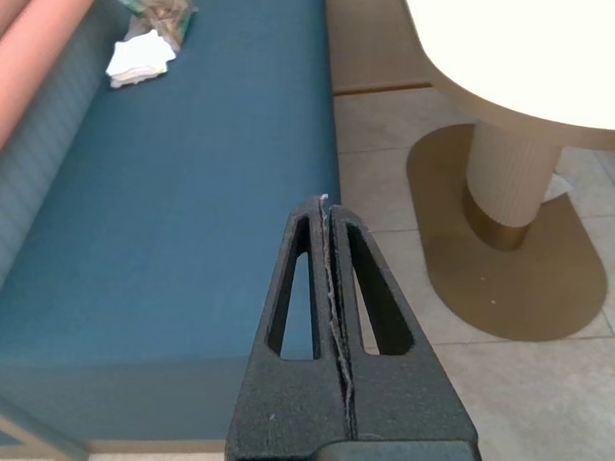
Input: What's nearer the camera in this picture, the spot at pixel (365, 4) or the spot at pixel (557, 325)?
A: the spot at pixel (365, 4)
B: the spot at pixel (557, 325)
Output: B
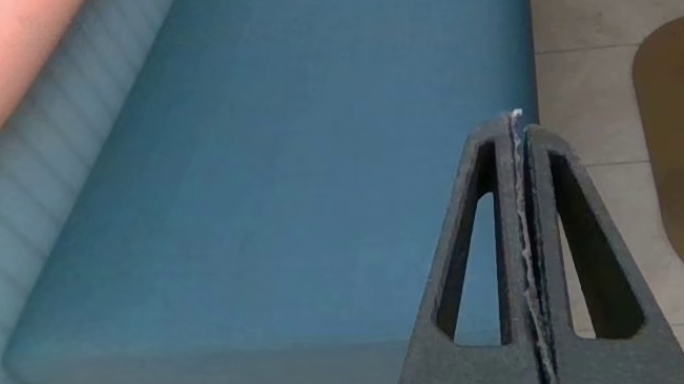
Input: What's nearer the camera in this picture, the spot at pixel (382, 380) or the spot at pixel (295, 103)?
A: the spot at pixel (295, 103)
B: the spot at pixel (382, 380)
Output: B
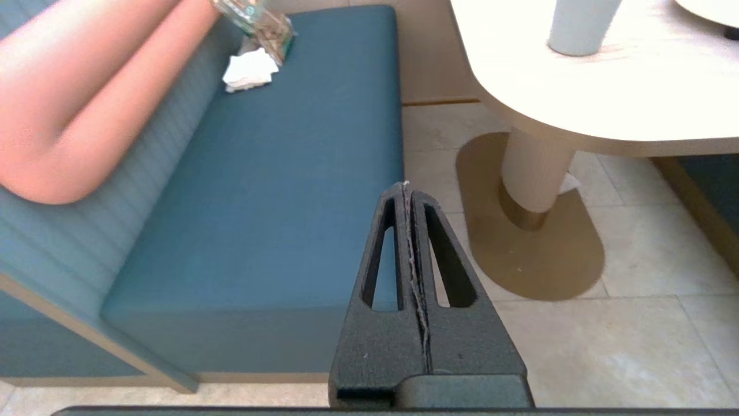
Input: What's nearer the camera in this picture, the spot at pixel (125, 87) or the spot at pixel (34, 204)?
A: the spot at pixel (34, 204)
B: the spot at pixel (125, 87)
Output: A
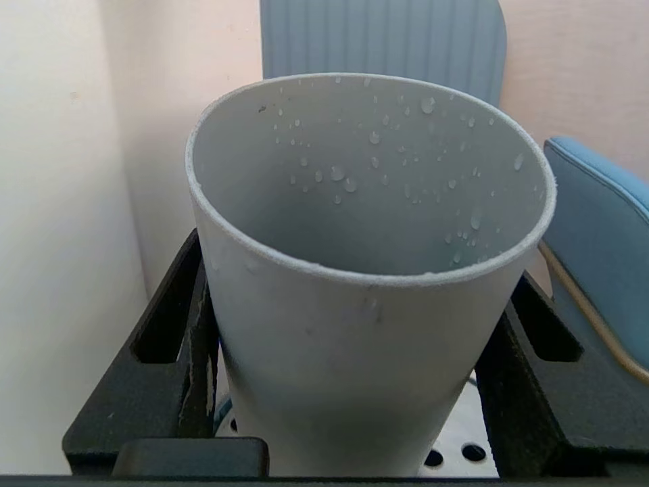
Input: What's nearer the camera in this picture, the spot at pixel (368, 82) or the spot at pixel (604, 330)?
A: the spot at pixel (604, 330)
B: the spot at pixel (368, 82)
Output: B
